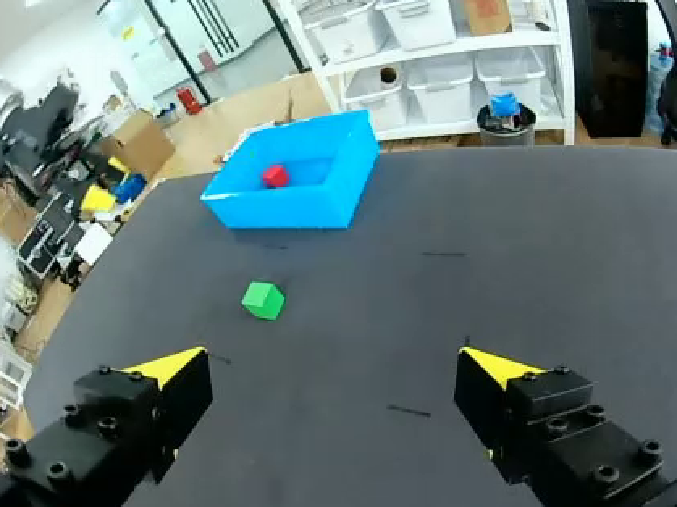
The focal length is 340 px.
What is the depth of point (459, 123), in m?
1.46
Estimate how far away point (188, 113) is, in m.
3.97
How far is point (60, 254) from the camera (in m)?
2.67
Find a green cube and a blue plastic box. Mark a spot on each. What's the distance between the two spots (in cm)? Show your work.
Green cube: at (264, 301), depth ≈ 34.9 cm
Blue plastic box: at (325, 197), depth ≈ 38.3 cm
Gap across the image ≈ 12.8 cm
Depth gap = 38.3 - 34.9 = 3.4 cm
Distance = √(gap across the image² + depth gap²) = √(12.8² + 3.4²) = 13.2 cm
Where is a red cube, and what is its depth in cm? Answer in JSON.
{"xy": [275, 176], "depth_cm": 51.1}
